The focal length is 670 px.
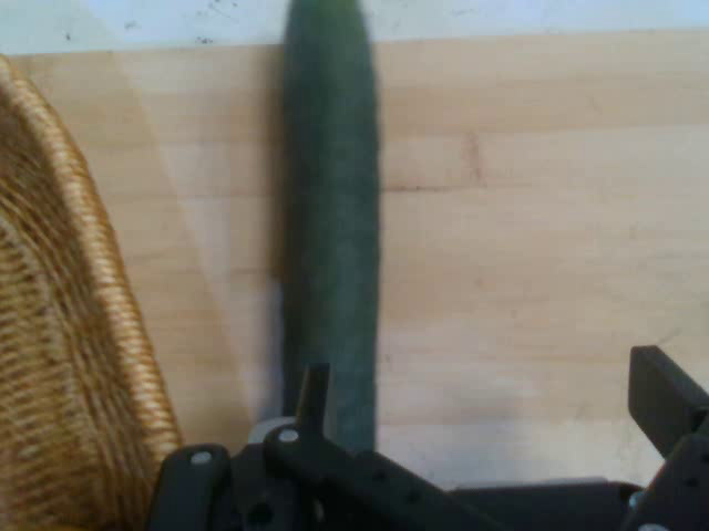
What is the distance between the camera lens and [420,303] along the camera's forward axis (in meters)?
0.27

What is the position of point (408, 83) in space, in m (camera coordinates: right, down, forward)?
(0.023, -0.078, 0.289)

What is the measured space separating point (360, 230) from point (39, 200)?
0.408 ft

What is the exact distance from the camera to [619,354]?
26.5cm

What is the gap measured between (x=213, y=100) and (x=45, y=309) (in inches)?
4.33

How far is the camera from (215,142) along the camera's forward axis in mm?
285

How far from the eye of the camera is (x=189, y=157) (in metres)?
0.28

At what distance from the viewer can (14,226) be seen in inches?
10.75

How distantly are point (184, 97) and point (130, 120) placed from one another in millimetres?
25

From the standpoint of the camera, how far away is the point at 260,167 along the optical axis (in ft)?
0.93

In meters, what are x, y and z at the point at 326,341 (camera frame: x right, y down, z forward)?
(-0.011, 0.030, 0.263)

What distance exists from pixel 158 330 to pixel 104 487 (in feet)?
0.20

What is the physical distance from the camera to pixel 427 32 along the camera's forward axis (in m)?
0.30

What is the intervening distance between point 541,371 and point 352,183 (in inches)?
4.21

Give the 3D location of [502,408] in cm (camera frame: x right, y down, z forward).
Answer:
(5.7, 5.6, 26.0)

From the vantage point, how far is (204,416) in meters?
0.26

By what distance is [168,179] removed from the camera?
0.28m

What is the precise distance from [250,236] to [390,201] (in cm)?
5.9
